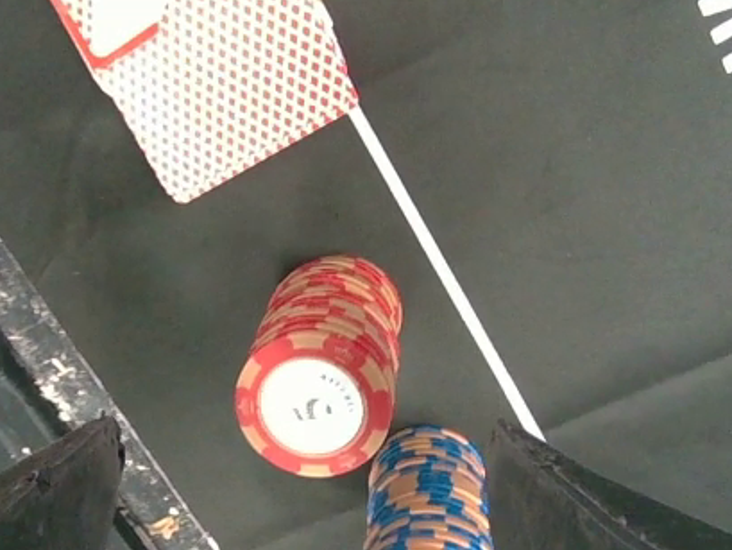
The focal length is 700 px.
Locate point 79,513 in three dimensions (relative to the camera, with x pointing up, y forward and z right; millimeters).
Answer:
(-41, 115, -50)

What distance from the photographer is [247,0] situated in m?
0.194

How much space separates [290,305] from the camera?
0.191 metres

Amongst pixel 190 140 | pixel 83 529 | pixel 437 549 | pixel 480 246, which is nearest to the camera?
pixel 83 529

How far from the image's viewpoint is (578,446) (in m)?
0.242

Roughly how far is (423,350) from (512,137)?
0.073 metres

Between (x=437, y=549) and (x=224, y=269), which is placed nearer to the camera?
(x=437, y=549)

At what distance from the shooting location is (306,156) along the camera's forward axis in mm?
224

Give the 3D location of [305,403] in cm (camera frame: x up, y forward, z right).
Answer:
(-3.2, 17.5, -1.5)

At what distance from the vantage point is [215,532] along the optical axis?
0.267m

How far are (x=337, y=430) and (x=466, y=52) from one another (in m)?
0.115

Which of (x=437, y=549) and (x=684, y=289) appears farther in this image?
(x=684, y=289)

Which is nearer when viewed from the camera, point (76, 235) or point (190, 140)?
point (190, 140)

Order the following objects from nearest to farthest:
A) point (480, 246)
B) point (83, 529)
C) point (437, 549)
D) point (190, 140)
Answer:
point (83, 529)
point (437, 549)
point (190, 140)
point (480, 246)

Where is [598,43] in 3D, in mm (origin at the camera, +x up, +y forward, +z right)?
(64, 209, 65)

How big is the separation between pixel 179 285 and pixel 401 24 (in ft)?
0.360

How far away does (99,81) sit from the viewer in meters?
0.203

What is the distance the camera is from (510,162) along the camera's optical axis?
0.220 meters

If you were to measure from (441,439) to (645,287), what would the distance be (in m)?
0.081

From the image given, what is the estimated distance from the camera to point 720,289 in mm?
224

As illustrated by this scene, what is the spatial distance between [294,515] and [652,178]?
169 mm

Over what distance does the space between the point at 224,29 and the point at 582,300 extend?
0.443 feet

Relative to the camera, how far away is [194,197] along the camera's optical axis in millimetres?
212
